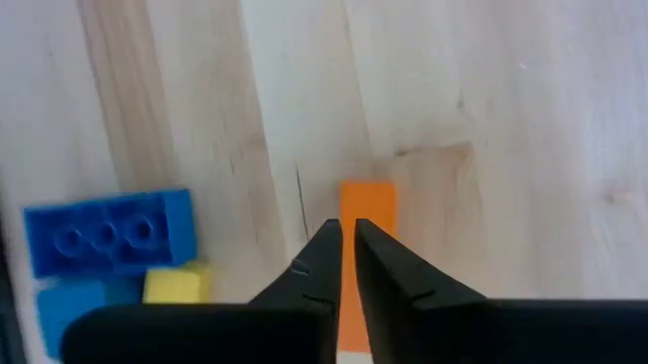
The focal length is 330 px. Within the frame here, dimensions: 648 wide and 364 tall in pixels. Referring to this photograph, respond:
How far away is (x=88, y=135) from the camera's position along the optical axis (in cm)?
15.6

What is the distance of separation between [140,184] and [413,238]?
0.130 m

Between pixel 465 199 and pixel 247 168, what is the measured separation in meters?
0.098

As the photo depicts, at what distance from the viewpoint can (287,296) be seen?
6.0 centimetres

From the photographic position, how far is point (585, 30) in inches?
5.41

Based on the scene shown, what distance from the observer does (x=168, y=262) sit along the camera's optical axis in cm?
13.4

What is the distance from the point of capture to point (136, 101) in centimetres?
15.4

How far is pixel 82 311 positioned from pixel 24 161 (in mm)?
86

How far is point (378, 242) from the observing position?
0.086m

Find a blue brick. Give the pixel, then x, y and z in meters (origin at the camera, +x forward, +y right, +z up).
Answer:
(109, 233), at (0.135, -0.088, -0.022)

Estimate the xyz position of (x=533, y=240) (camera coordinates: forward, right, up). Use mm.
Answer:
(142, 92, -26)

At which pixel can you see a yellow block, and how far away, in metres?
(177, 286), 0.140 metres

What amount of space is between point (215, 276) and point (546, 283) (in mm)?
149

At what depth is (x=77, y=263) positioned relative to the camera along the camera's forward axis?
0.438 feet

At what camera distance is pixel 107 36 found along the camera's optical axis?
154 millimetres

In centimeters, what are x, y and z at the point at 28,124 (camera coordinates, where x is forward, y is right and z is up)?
(15.8, -14.3, 2.7)

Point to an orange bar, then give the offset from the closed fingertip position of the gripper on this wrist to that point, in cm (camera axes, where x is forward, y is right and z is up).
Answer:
[370,203], offset (3.3, 1.0, 0.9)

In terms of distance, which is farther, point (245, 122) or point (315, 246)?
point (245, 122)

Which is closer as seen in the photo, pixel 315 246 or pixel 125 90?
pixel 315 246
